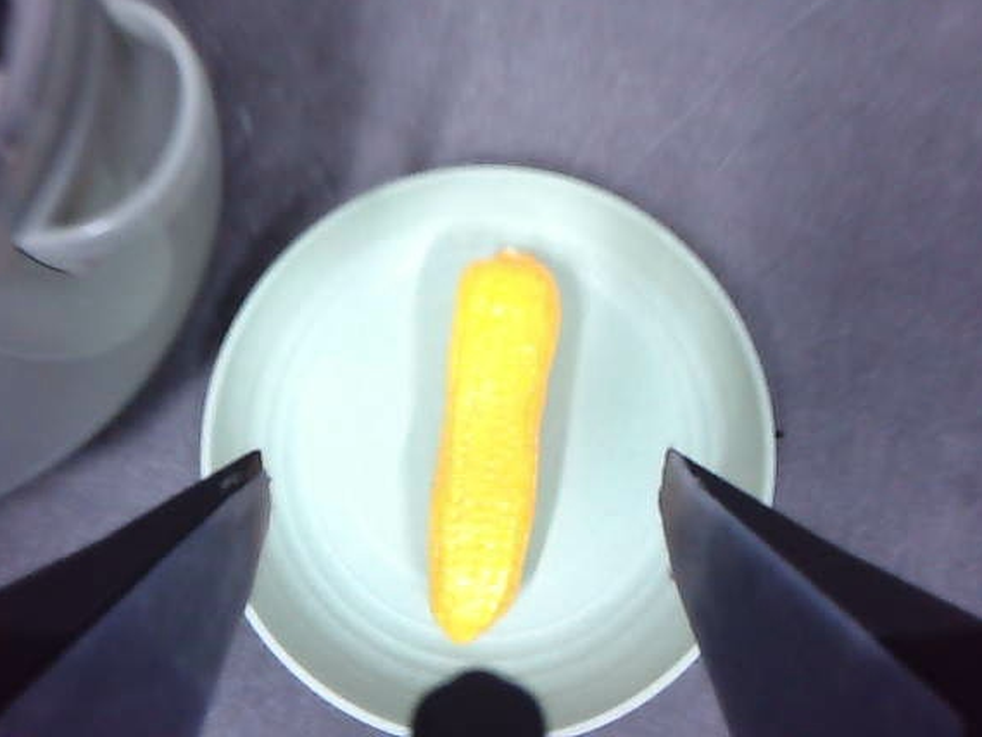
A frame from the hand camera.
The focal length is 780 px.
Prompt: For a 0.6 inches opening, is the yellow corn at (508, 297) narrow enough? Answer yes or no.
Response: No.

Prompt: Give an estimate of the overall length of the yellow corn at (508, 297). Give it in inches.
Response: 5.3

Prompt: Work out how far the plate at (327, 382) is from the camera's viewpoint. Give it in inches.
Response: 11.9

